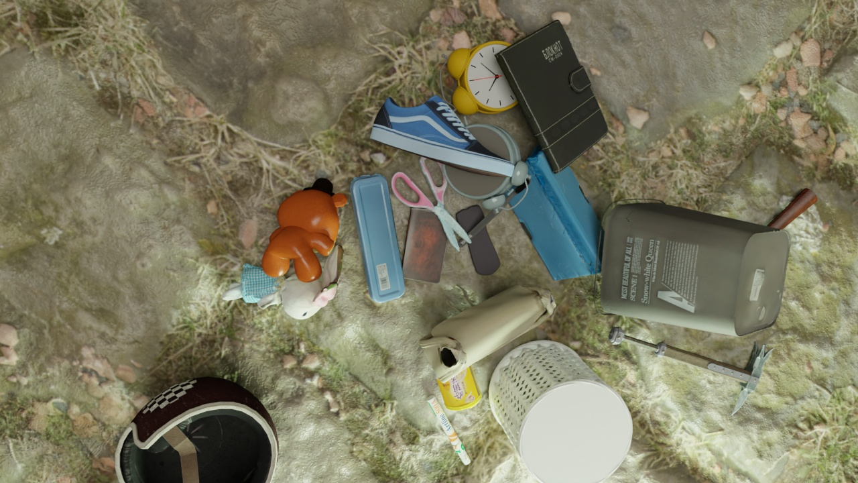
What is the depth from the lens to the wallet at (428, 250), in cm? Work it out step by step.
Edges: (432, 211), (419, 281)
True size across the view ~ 12.0 cm
Size in pixels = sqrt((432 - 419)**2 + (281 - 211)**2) = 71 px
Focal length ~ 620 px
Depth = focal length * true size / size in pixels = 620 * 12.0 / 71 = 104.8 cm
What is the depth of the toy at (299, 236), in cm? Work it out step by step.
Edges: (330, 180), (298, 279)
True size across the view ~ 16.1 cm
Size in pixels = sqrt((330 - 298)**2 + (279 - 180)**2) = 104 px
Depth = focal length * true size / size in pixels = 620 * 16.1 / 104 = 96.0 cm
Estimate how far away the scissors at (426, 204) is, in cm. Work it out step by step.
Edges: (400, 171), (469, 243)
True size across the view ~ 16.5 cm
Size in pixels = sqrt((469 - 400)**2 + (243 - 171)**2) = 100 px
Depth = focal length * true size / size in pixels = 620 * 16.5 / 100 = 102.3 cm
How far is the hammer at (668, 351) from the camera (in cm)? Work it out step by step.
Edges: (611, 328), (743, 405)
True size across the view ~ 28.2 cm
Size in pixels = sqrt((743 - 611)**2 + (405 - 328)**2) = 153 px
Depth = focal length * true size / size in pixels = 620 * 28.2 / 153 = 114.3 cm
